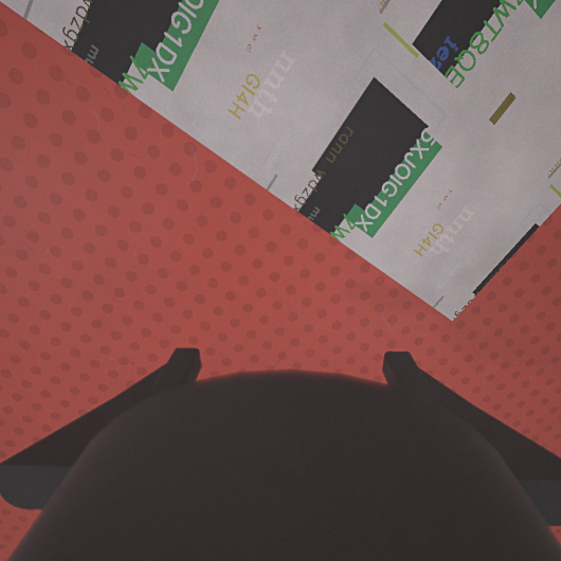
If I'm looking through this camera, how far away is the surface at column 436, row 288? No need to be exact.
Approximately 18 centimeters.
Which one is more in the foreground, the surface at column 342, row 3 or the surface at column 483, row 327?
The surface at column 342, row 3.
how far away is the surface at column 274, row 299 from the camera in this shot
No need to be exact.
Approximately 18 centimeters.
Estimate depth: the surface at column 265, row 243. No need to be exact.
Approximately 17 centimeters.
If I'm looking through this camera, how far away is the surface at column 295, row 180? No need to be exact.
Approximately 16 centimeters.
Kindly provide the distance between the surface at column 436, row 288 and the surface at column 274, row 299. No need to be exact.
Approximately 10 centimeters.
